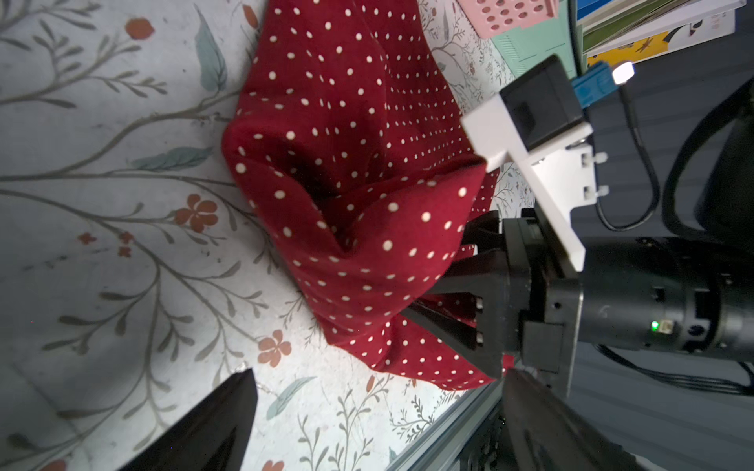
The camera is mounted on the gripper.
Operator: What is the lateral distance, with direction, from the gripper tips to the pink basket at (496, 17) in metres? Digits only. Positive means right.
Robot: 0.136
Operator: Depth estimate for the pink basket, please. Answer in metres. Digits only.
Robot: 0.300
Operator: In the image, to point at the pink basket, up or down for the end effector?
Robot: up
